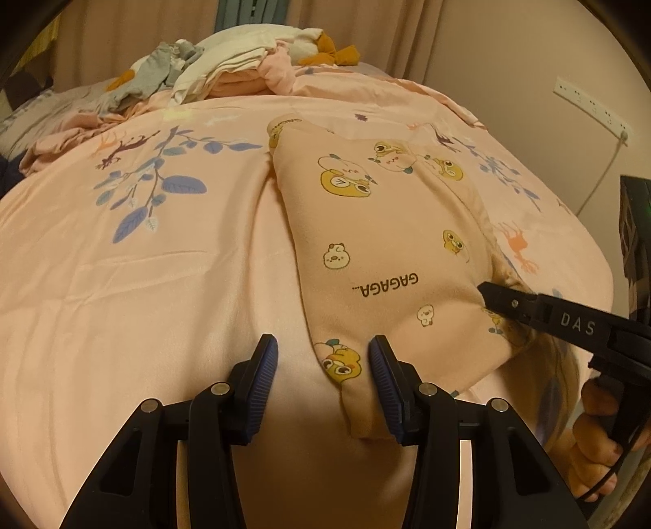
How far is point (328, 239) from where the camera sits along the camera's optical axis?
13.1 centimetres

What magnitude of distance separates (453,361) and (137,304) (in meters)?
0.175

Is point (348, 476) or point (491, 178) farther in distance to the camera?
point (491, 178)

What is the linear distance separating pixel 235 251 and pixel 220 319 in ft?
0.154

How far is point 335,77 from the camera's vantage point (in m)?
0.500

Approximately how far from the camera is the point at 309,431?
0.297 ft

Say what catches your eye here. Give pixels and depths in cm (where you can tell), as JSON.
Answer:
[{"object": "small peach garment", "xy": [390, 243], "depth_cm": 13.3}, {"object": "pink bedspread", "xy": [121, 305], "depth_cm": 10.8}, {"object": "power strip", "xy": [594, 108]}]

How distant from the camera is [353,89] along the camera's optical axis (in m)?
0.499

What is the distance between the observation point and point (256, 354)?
9.6 centimetres

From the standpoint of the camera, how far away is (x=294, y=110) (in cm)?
38.3

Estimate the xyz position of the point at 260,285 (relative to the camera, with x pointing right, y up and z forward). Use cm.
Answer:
(-3.5, -0.4, 13.3)

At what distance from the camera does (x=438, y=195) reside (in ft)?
0.591

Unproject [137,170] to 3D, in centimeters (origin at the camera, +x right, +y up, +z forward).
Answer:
(-21.5, 12.5, 20.8)

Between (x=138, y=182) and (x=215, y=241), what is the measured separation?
146mm

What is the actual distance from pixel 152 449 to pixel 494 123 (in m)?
1.470

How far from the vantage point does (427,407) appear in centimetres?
6.7

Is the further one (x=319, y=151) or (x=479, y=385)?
(x=319, y=151)

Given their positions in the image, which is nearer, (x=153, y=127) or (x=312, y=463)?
(x=312, y=463)
